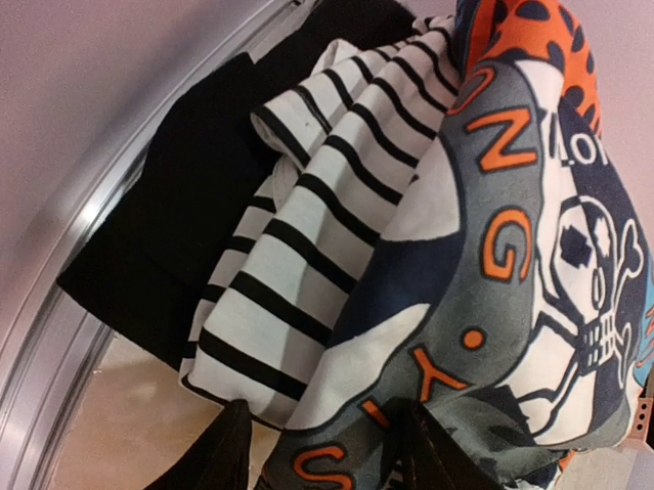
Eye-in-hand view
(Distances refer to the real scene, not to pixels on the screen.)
Let me check the distance from pixel (271, 409) to pixel (577, 353).
Answer:
9.3 centimeters
How far into the scene is pixel (82, 223), counting from the camera?
Answer:
15.5 centimeters
Quick one: depth of pixel (31, 263)?
Answer:
12.9 centimeters
